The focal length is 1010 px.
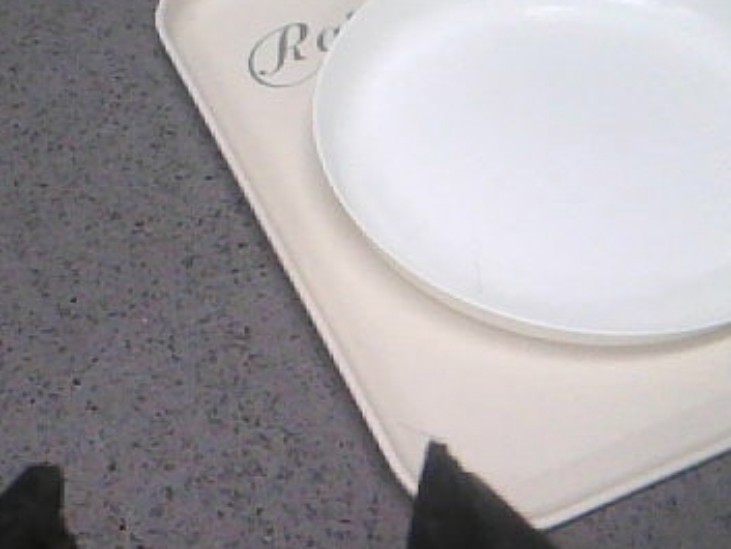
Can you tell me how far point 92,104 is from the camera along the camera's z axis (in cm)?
38.6

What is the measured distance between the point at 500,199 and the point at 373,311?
6.3 cm

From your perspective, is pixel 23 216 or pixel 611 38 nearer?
pixel 23 216

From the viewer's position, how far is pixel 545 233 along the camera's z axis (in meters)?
0.349

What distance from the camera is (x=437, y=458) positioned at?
12.8cm

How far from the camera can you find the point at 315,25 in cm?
41.2

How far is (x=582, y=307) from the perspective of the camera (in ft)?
1.088

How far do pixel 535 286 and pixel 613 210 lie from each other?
1.69 inches

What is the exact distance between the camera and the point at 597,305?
332 mm

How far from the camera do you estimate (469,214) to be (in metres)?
0.353

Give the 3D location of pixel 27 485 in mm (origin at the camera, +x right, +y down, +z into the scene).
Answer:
(-36, 22, 104)

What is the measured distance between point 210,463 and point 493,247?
11.9cm

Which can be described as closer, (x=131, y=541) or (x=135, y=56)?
(x=131, y=541)

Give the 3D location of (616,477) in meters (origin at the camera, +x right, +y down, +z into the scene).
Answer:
(0.071, 0.058, 0.300)

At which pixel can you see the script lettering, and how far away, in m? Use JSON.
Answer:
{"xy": [295, 50], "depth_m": 0.403}

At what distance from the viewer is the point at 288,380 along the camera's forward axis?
31.7 centimetres

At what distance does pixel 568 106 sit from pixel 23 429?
223mm

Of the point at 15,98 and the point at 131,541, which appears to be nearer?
the point at 131,541
